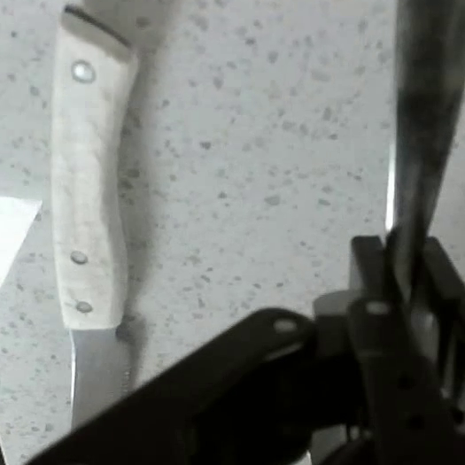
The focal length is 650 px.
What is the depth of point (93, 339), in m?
0.243
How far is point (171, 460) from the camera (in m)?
0.088
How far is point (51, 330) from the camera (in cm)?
25.3
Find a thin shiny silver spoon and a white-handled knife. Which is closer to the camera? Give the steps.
Thin shiny silver spoon: pixel (445, 13), depth ~ 12.3 cm
White-handled knife: pixel (87, 182), depth ~ 18.7 cm
Compare the depths: 12.3 < 18.7
Closer: thin shiny silver spoon
